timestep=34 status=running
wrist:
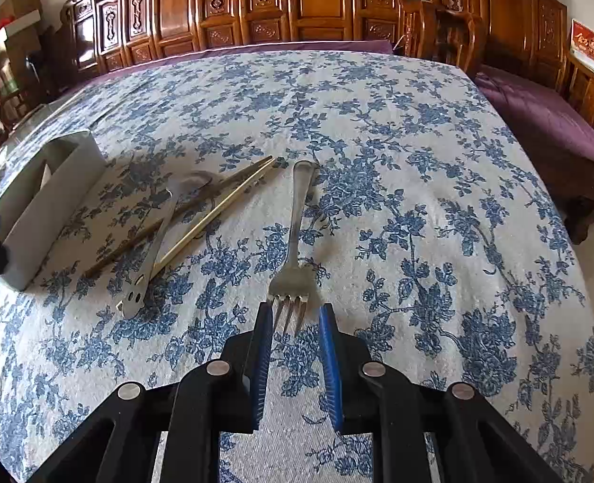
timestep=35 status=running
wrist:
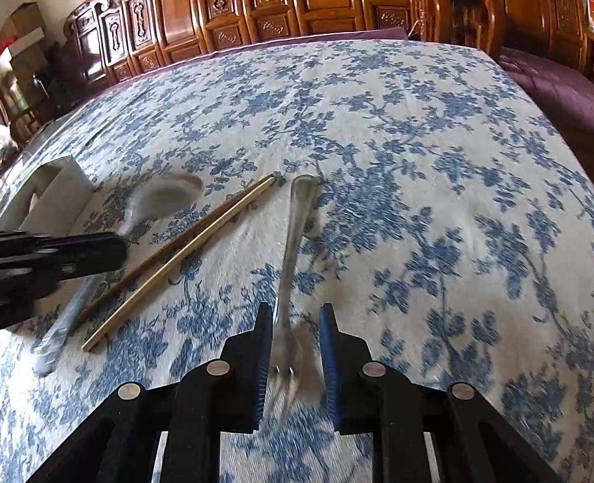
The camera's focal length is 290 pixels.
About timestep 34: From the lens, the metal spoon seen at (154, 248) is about 218 millimeters away.
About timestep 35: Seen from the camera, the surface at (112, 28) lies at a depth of 1044 millimeters.
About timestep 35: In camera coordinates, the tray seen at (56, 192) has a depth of 224 millimeters.
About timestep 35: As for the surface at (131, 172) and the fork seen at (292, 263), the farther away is the surface at (131, 172).
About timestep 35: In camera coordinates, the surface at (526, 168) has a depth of 186 millimeters.
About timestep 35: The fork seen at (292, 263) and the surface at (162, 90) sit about 500 millimeters from each other.
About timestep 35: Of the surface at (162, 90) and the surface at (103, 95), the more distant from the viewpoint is the surface at (103, 95).
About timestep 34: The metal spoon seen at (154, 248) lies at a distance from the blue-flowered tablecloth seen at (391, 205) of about 197 millimeters.
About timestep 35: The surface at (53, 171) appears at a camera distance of 275 millimeters.
